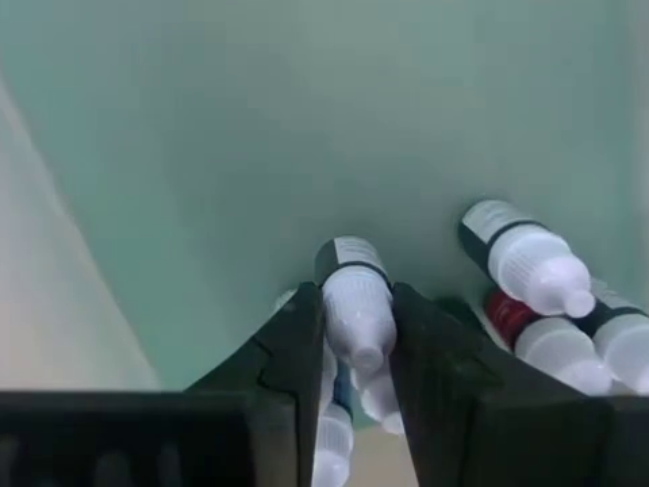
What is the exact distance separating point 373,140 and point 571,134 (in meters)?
0.054

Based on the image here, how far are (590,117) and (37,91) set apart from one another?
0.485 feet

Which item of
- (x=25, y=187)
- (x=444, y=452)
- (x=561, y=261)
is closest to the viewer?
(x=444, y=452)

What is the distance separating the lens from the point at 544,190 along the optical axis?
0.126 meters

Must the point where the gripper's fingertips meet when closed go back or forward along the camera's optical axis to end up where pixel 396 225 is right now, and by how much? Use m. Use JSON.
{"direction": "forward", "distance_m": 0.019}

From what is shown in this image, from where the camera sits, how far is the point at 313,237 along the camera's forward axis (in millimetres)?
129

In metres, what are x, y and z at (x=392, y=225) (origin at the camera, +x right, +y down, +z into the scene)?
(0.020, -0.005, 0.129)

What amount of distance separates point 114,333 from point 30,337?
0.028 m

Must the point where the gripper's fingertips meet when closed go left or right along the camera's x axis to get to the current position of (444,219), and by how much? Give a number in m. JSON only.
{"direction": "right", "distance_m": 0.027}

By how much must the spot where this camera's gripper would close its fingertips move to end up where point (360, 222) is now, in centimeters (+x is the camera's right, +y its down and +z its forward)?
(0.3, -2.5, 1.9)

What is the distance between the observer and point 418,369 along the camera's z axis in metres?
0.081

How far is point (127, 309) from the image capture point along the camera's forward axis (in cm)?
13.6

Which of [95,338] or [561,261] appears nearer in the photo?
[561,261]

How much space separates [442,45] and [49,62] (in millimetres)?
101

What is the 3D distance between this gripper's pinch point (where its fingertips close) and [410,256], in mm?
32

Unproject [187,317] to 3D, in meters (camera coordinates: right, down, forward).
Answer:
(-0.043, 0.023, 0.138)

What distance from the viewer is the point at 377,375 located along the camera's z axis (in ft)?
0.324

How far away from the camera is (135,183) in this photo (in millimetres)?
122

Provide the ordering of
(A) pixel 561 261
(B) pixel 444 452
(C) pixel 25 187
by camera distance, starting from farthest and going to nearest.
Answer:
(C) pixel 25 187 → (A) pixel 561 261 → (B) pixel 444 452

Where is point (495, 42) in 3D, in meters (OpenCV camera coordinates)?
(0.044, -0.051, 0.113)

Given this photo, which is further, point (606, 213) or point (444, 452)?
point (606, 213)

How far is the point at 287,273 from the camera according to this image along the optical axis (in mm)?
133

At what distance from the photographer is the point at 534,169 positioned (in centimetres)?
12.4

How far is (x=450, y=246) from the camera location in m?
0.131

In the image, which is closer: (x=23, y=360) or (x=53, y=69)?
(x=53, y=69)

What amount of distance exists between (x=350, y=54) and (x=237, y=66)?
0.096 ft

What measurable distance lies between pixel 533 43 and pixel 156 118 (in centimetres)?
10.0
